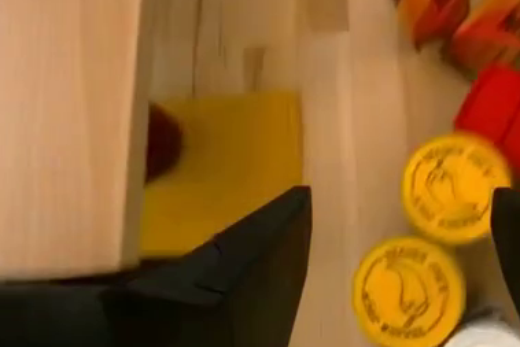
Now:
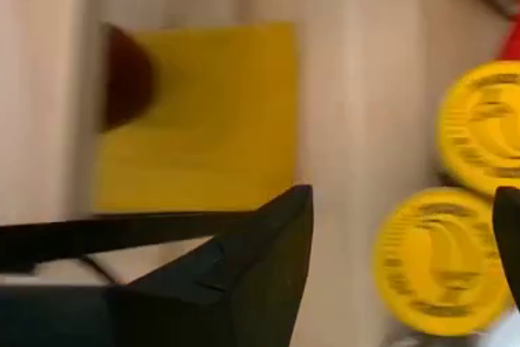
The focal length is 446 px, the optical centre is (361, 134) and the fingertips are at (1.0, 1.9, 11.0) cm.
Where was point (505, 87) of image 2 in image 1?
[452, 156]
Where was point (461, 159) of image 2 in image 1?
[419, 213]
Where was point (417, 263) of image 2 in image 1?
[385, 296]
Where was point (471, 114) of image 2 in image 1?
[427, 177]
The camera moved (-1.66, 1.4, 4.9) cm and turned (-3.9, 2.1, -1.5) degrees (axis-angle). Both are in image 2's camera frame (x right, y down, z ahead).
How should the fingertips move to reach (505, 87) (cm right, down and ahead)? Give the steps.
In image 1: (452, 156)
Lens distortion: small
Without the rotation = (452, 156) rotated by (3.9, -2.1, 1.5) degrees = (435, 128)
Parallax in x = 435 - 505 = -70 px
Pixels from centre = 435 - 361 = 74 px
Depth = (focal length * move right - pixels from centre * move ahead) / parallax = (446 * (-1.66) - 74 * 4.9) / (-70) = (-740.36 - 362.6) / (-70) = -1102.96 / (-70) = 15.8 cm
Right of the camera = (x - centre x) * depth / focal length = (505 - 361) * 15.8 / 446 = 5.1 cm
Down from the camera = (y - centre y) * depth / focal length = (87 - 134) * 15.8 / 446 = -1.7 cm
Offset = (right, down, depth) - fingertips = (5.1, -1.7, 15.8) - (1.0, 1.9, 11.0) = (4.1, -3.6, 4.8) cm
Between the fingers? no
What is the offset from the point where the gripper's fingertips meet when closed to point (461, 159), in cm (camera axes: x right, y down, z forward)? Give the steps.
In image 1: (419, 213)
Lens distortion: small
Without the rotation = (419, 213) rotated by (3.9, -2.1, 1.5) degrees = (400, 183)
Parallax in x = 400 - 461 = -61 px
Pixels from centre = 400 - 361 = 39 px
Depth = (focal length * move right - pixels from centre * move ahead) / parallax = (446 * (-1.66) - 39 * 4.9) / (-61) = (-740.36 - 191.1) / (-61) = -931.46 / (-61) = 15.3 cm
Right of the camera = (x - centre x) * depth / focal length = (461 - 361) * 15.3 / 446 = 3.4 cm
Down from the camera = (y - centre y) * depth / focal length = (159 - 134) * 15.3 / 446 = 0.9 cm
Offset = (right, down, depth) - fingertips = (3.4, 0.9, 15.3) - (1.0, 1.9, 11.0) = (2.4, -1.0, 4.3) cm
Between the fingers? no
